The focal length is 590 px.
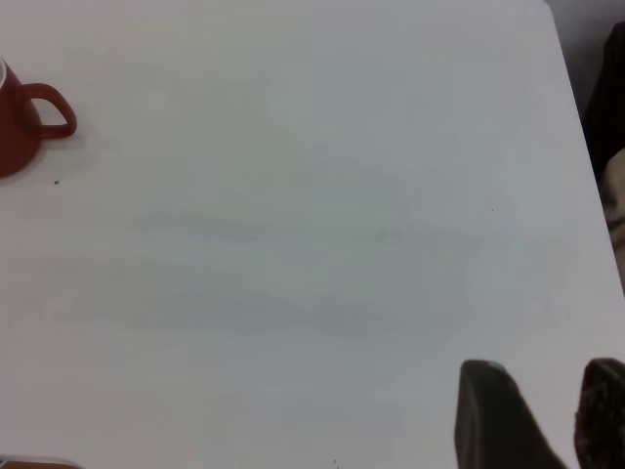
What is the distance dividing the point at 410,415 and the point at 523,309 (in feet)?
0.45

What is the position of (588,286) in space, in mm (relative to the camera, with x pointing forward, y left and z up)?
(517, -243, -41)

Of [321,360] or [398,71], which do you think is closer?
[321,360]

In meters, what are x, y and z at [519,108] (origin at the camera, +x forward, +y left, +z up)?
(0.616, -0.218, 0.135)

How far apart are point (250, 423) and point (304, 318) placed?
0.09 metres

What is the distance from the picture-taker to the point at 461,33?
0.67 m

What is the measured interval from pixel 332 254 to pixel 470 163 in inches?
6.74

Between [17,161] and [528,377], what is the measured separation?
46.8 centimetres

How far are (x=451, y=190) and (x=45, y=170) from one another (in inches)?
14.81

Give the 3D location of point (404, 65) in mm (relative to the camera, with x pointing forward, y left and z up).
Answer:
(640, -105, 186)

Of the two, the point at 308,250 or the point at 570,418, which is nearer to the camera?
the point at 570,418

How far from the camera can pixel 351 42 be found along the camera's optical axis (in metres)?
0.65

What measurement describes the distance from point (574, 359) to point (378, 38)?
0.39 metres

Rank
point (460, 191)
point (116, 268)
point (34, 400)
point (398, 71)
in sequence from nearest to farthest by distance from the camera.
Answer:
point (34, 400), point (116, 268), point (460, 191), point (398, 71)

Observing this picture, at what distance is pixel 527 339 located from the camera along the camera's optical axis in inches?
19.30

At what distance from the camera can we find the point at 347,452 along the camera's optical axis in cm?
43.8

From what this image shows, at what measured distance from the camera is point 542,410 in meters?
0.46

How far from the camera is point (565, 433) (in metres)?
0.45

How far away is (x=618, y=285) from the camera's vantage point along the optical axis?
0.52m

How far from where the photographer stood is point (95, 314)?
48.2 centimetres

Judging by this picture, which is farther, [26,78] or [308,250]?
[26,78]

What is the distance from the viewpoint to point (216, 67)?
24.57 inches

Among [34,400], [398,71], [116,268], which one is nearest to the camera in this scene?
[34,400]
